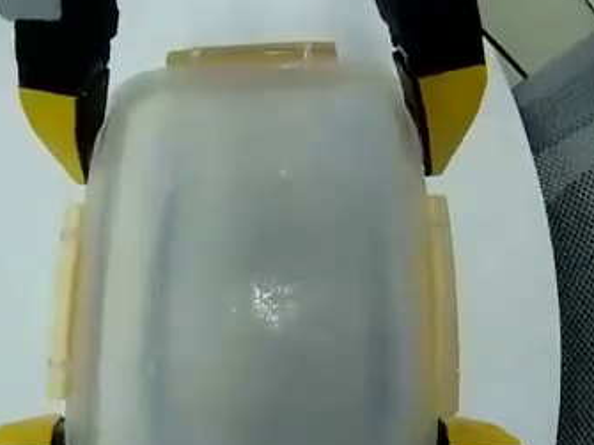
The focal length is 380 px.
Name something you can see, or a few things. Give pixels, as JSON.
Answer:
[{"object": "container", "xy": [252, 330]}]

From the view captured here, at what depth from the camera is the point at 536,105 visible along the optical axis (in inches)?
8.13

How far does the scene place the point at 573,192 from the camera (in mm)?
196

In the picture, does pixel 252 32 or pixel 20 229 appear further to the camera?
pixel 252 32

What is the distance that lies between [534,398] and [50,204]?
0.955ft

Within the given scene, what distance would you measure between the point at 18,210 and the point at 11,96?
0.110 meters

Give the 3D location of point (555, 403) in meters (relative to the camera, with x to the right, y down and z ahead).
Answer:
(0.142, 0.092, 0.149)

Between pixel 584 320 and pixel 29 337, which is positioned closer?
pixel 29 337

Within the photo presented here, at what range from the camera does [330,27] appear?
0.746 ft

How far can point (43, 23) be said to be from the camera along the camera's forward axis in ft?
0.242

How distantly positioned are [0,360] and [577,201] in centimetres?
36.8

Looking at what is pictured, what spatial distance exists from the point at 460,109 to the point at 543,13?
2047 millimetres

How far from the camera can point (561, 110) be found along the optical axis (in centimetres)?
19.2

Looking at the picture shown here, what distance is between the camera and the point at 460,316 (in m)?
0.167

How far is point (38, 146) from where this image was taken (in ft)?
0.666

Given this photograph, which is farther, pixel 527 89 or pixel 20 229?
pixel 527 89

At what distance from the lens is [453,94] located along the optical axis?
100 millimetres

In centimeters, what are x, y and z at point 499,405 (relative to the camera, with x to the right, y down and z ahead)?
(10.3, 8.8, 15.1)
